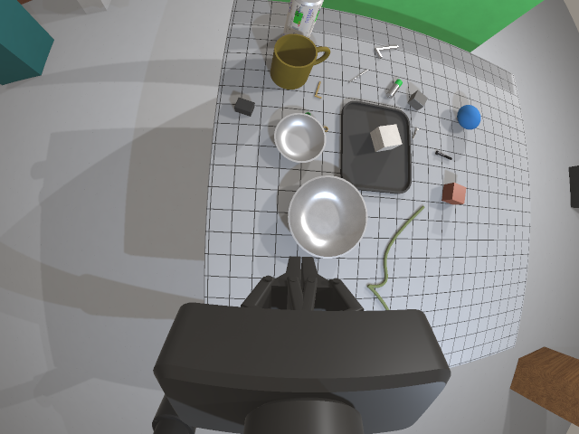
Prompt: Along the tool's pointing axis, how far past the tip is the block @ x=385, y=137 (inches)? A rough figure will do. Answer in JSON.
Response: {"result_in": 13}

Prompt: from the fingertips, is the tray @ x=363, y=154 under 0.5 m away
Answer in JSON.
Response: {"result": true}

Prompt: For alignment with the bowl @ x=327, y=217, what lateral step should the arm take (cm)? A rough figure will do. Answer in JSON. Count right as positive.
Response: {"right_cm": 5}

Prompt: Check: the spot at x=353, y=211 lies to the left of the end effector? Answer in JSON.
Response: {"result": false}

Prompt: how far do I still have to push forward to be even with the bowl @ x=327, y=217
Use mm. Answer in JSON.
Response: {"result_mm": 276}

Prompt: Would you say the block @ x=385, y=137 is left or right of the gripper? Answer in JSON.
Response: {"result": "right"}

